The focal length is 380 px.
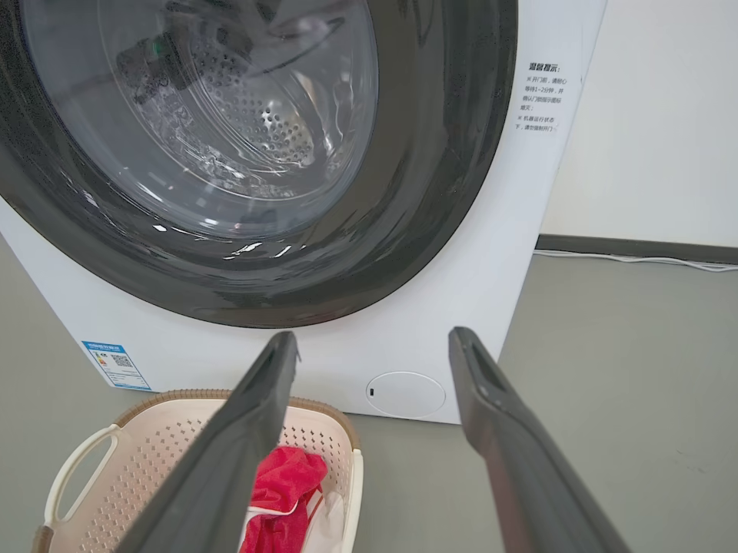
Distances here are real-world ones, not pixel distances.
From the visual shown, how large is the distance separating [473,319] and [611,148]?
556 millimetres

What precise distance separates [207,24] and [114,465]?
0.470 m

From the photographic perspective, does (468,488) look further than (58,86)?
Yes

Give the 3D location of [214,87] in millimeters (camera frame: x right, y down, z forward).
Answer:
(-140, -172, 339)

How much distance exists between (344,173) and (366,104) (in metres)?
0.062

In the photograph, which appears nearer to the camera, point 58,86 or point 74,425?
point 58,86

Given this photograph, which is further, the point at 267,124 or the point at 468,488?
the point at 468,488

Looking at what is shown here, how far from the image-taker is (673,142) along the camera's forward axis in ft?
2.293

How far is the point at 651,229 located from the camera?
0.813 m

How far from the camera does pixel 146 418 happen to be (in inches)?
17.93

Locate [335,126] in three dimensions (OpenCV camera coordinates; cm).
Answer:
(-3.0, -13.7, 34.2)

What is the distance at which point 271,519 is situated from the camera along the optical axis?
397 millimetres

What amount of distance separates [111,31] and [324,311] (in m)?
0.320

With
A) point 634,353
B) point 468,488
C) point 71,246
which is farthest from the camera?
point 634,353

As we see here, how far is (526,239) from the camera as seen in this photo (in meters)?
0.352

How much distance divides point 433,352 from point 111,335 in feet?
1.456

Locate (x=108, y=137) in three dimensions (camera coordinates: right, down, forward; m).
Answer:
(-0.255, -0.137, 0.362)

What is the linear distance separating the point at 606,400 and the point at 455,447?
265mm

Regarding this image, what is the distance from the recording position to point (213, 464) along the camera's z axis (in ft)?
0.213

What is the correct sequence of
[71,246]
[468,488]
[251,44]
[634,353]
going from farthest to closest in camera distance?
[634,353], [468,488], [71,246], [251,44]

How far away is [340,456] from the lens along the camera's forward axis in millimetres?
456

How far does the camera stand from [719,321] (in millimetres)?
716

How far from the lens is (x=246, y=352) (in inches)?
19.75
